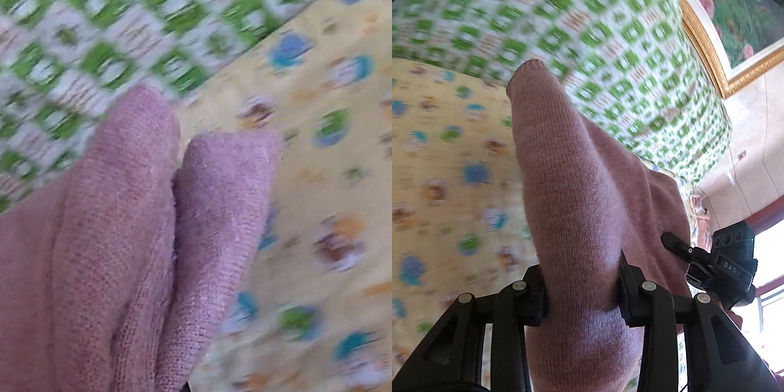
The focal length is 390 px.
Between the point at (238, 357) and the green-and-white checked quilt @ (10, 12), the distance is 314 mm.
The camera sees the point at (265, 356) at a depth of 216 mm.
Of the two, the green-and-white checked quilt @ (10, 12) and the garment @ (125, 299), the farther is the green-and-white checked quilt.
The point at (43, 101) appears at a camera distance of 344 mm.
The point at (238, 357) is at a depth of 228 mm.
